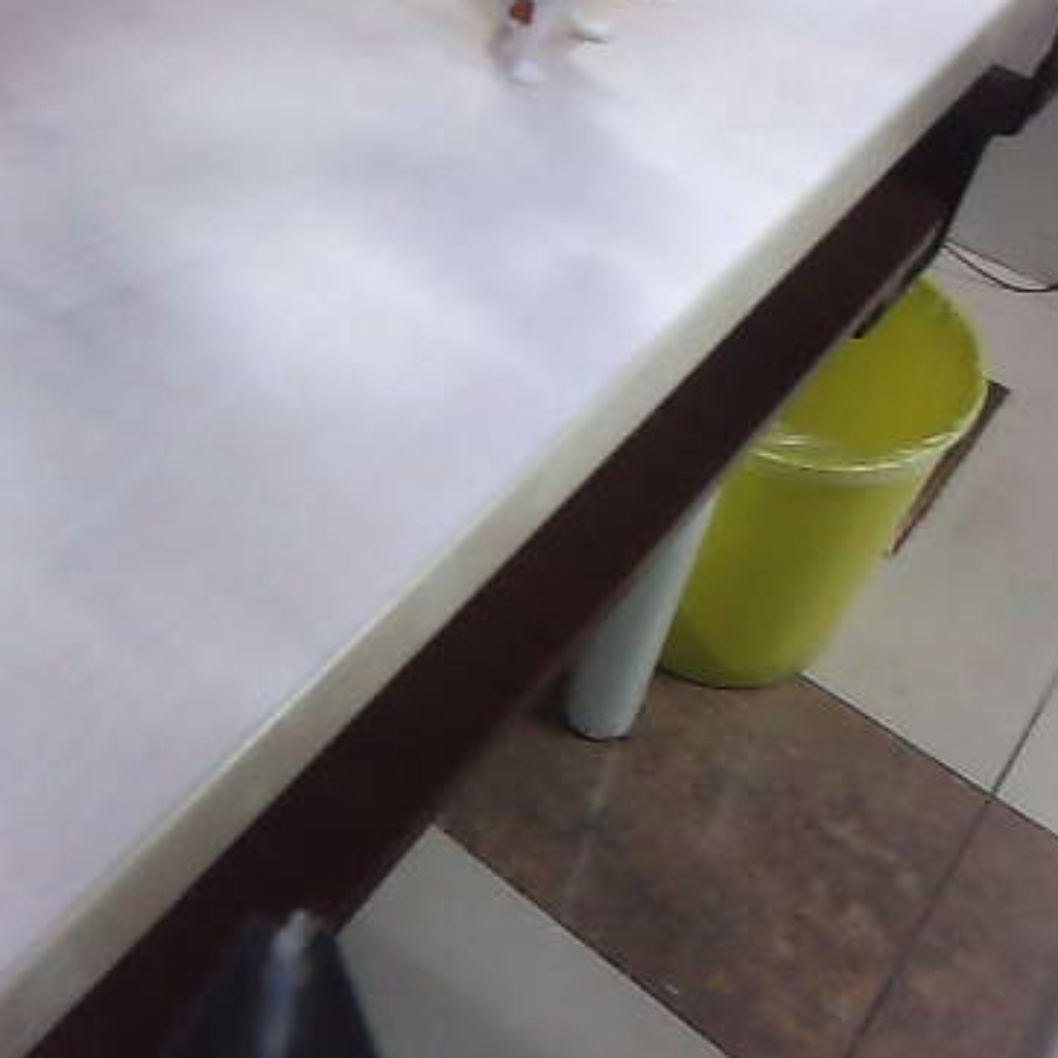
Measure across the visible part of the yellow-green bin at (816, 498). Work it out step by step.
Physical span: about 34.3 cm
Edge pixels: (696, 680), (949, 301)
Span in pixels = sqrt((949 - 696)^2 + (680 - 301)^2) = 456 px
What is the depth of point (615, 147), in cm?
30.0
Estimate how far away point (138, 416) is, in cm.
23.7
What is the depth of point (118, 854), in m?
0.182
